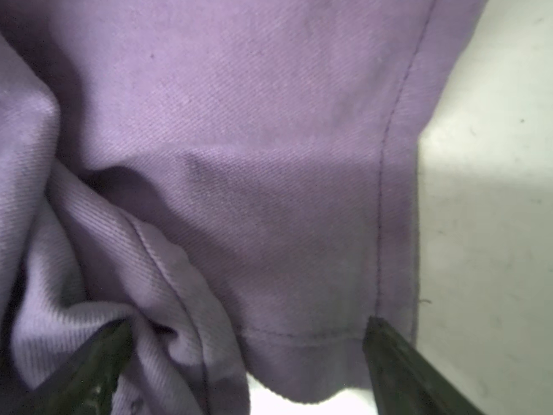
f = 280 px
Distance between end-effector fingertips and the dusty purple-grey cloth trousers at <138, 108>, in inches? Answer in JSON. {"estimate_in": 3}
